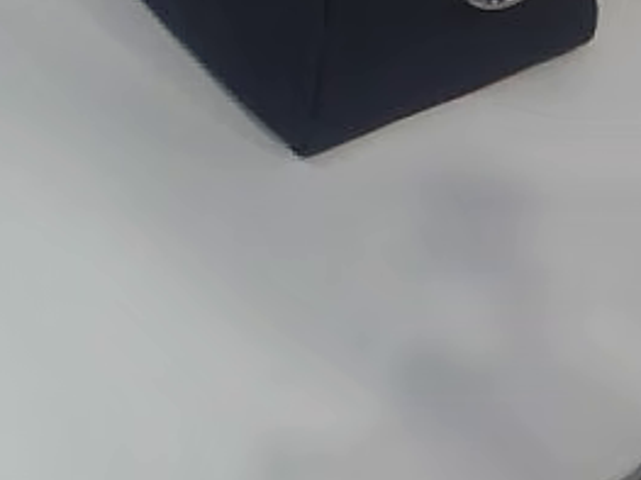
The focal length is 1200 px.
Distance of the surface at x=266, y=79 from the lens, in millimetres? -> 452 mm
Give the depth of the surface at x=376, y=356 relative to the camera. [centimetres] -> 40.5 cm
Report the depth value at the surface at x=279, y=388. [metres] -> 0.396 m
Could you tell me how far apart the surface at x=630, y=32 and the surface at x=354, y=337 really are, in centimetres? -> 19.2 cm
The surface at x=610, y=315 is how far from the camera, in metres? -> 0.417 m
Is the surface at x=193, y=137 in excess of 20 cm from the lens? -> yes
